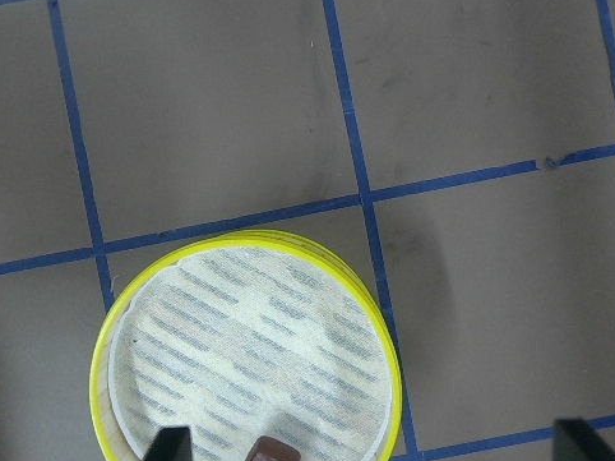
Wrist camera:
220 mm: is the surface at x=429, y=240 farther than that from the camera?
Yes
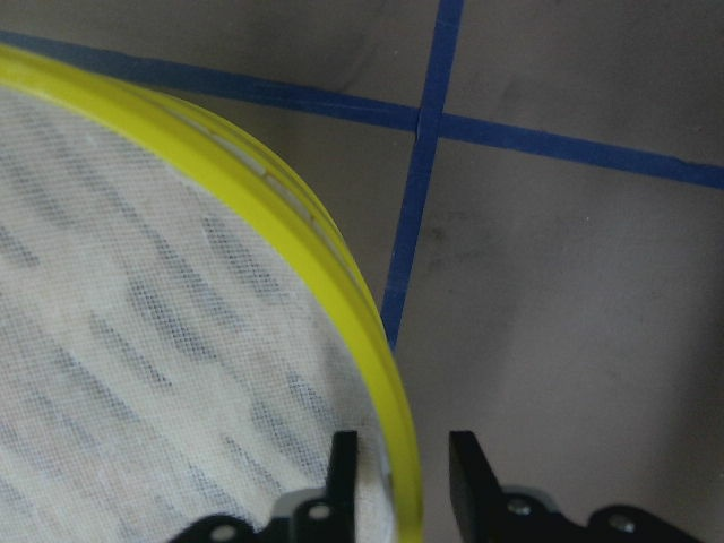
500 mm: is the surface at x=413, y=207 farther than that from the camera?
No
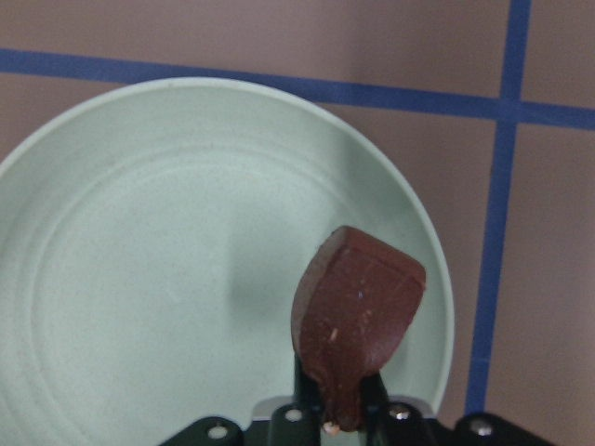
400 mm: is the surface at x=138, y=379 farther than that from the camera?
No
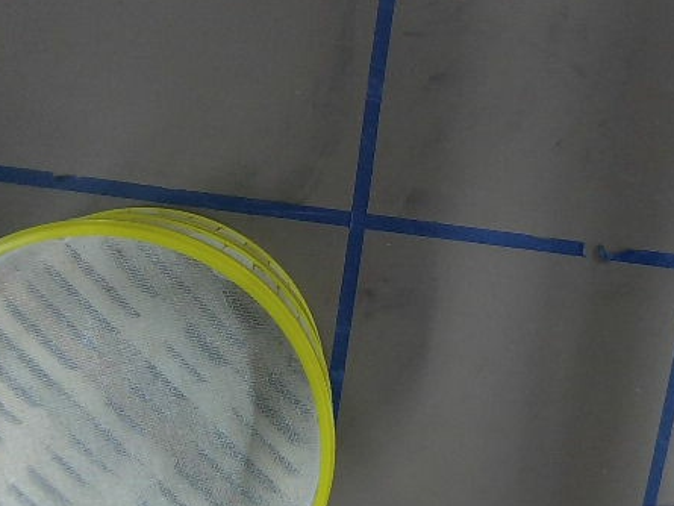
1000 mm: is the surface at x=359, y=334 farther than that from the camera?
No
